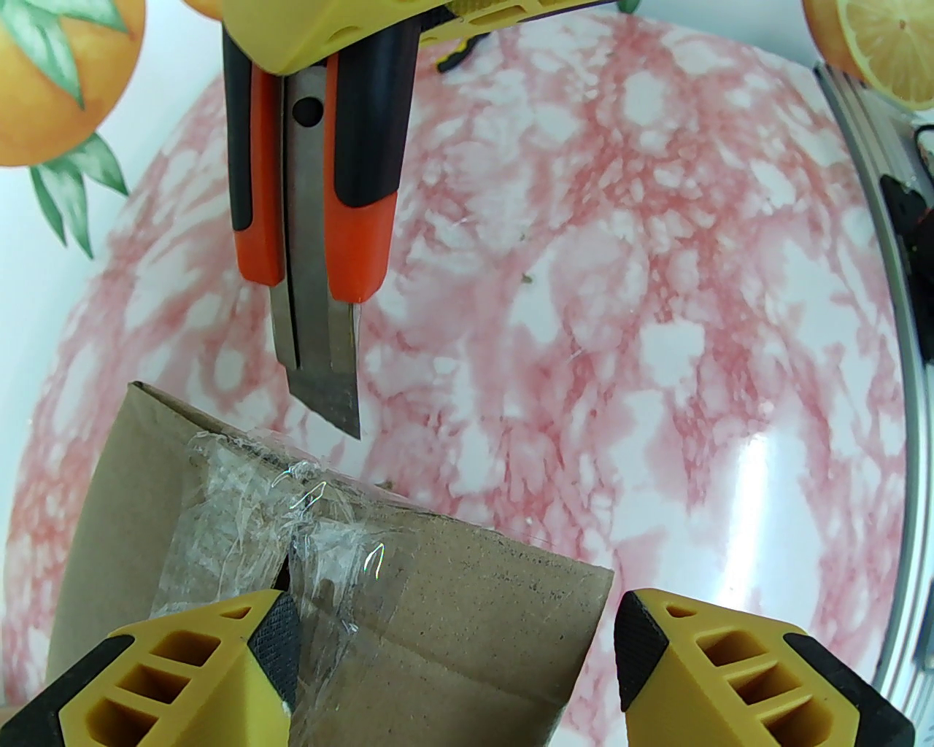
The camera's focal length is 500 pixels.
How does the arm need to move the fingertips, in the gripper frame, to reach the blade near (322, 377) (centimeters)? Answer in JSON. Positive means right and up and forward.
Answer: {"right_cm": -2.2, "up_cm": 3.6, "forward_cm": 3.1}
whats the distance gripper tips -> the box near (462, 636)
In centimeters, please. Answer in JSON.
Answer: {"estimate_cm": 1.3}
